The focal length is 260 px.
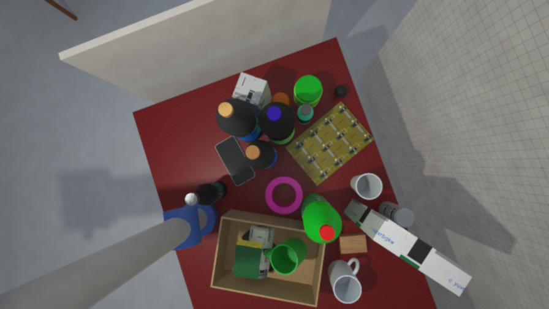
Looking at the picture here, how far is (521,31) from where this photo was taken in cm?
53.6

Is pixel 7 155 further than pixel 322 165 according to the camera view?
Yes

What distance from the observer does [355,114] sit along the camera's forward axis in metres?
0.83

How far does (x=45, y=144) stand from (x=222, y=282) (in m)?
1.64

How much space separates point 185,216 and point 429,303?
30.81 inches

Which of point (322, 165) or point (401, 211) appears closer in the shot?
point (401, 211)

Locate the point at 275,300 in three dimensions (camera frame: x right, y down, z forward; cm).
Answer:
(0.3, 47.1, 82.4)

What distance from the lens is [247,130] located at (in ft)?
2.12

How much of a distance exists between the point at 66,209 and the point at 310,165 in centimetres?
165.0

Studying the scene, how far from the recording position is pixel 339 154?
2.681 ft

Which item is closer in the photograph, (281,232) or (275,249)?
(275,249)

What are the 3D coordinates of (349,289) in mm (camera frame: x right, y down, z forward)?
(223, 401, 758)

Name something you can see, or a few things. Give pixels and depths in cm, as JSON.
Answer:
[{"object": "ball", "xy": [340, 91], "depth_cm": 79.7}, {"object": "bottle", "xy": [238, 120], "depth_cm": 58.4}, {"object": "cup", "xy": [367, 186], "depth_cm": 80.1}, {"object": "phone", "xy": [234, 160], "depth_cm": 84.3}]

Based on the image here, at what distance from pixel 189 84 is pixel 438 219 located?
4.091ft

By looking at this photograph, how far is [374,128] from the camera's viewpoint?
148.7cm

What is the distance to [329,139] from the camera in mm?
821

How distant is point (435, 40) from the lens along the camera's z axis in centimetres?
79.4

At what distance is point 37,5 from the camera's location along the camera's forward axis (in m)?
1.67
